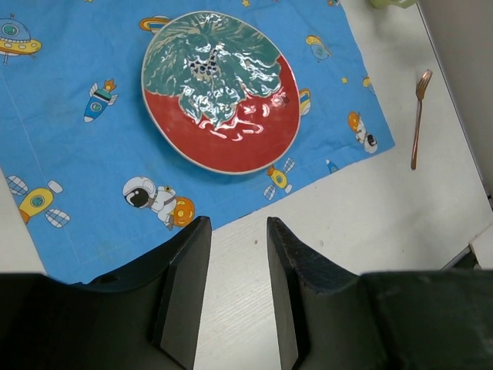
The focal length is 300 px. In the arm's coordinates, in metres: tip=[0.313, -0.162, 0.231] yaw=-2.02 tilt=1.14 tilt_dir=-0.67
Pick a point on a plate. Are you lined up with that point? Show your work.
Plate: at (219, 89)
Where the gripper would land if lowered vertically: (161, 239)
Gap right in the picture: about 0.062 m
Gap up in the picture: about 0.193 m
Picture right, in the arm's axes = (cos(yaw), sin(yaw)) = (cos(-2.02), sin(-2.02)) = (-0.434, -0.901)
Picture up, in the arm's axes = (-sin(yaw), cos(yaw)) = (0.901, -0.434)
Move = gap right * picture right + gap up * picture up = 0.062 * (-0.434, -0.901) + 0.193 * (0.901, -0.434) = (0.147, -0.140) m
New position = tip + move = (0.313, -0.162) + (0.147, -0.140) = (0.460, -0.302) m
Distance to move = sqrt(0.147^2 + (-0.140)^2) = 0.203 m
Lined up (within 0.02 m)? 0.203 >= 0.02, so no
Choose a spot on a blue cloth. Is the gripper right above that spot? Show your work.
Blue cloth: at (93, 42)
Where the gripper would land if lowered vertically: (161, 239)
Gap right in the picture: about -0.089 m
Gap up in the picture: about 0.220 m
Picture right, in the arm's axes = (cos(yaw), sin(yaw)) = (cos(-2.02), sin(-2.02)) = (-0.434, -0.901)
Picture up, in the arm's axes = (-sin(yaw), cos(yaw)) = (0.901, -0.434)
Move = gap right * picture right + gap up * picture up = -0.089 * (-0.434, -0.901) + 0.220 * (0.901, -0.434) = (0.237, -0.015) m
New position = tip + move = (0.313, -0.162) + (0.237, -0.015) = (0.550, -0.177) m
Distance to move = sqrt(0.237^2 + (-0.015)^2) = 0.237 m
Lined up (within 0.02 m)? 0.237 >= 0.02, so no
